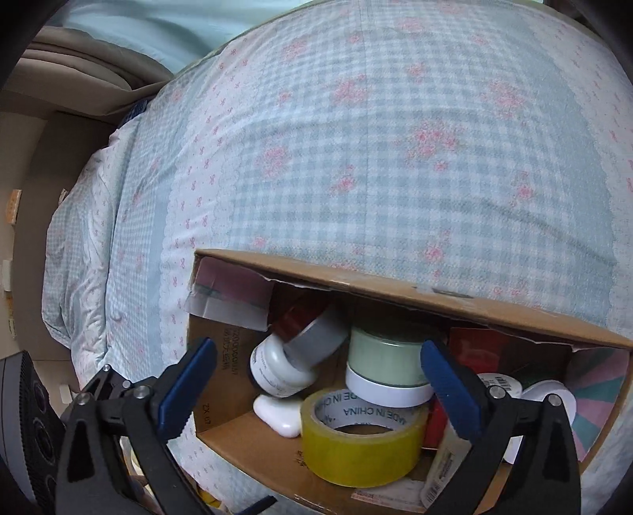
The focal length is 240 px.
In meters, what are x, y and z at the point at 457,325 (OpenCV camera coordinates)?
(0.094, 0.036, 0.141)

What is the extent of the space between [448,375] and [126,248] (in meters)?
0.655

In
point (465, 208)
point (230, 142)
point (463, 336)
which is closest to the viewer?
point (463, 336)

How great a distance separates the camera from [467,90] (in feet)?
0.504

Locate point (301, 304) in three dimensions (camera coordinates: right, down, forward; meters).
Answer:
(-0.012, 0.026, 0.186)

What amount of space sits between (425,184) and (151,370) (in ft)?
1.825

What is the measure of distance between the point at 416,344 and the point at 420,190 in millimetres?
124

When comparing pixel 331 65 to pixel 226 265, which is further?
pixel 331 65

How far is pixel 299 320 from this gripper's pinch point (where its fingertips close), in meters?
0.047

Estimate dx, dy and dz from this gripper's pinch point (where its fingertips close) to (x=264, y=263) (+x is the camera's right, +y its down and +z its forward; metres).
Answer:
(-0.031, -0.041, 0.004)

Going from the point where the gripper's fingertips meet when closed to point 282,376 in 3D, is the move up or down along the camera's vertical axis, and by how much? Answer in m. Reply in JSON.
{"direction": "down", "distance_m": 0.045}

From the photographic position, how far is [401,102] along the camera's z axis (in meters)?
0.186

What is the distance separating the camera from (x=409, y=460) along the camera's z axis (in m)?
0.117

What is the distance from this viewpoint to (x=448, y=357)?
0.091 m

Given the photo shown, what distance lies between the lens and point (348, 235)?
212mm

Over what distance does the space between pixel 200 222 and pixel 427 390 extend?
329 mm

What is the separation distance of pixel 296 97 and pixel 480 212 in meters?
0.244

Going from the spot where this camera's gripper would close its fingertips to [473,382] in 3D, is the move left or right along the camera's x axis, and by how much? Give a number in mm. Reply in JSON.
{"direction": "right", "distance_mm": 59}

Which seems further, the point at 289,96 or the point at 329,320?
the point at 289,96

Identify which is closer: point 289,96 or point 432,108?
point 432,108

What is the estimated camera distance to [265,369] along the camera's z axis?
18.4cm

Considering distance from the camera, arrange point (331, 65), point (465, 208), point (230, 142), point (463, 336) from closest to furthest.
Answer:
point (463, 336) → point (465, 208) → point (331, 65) → point (230, 142)

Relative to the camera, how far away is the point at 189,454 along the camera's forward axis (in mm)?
327

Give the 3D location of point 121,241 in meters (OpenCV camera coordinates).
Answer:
(-0.520, -0.079, 0.485)

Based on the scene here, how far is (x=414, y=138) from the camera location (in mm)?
183

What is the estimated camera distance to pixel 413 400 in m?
0.127

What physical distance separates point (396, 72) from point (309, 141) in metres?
0.130
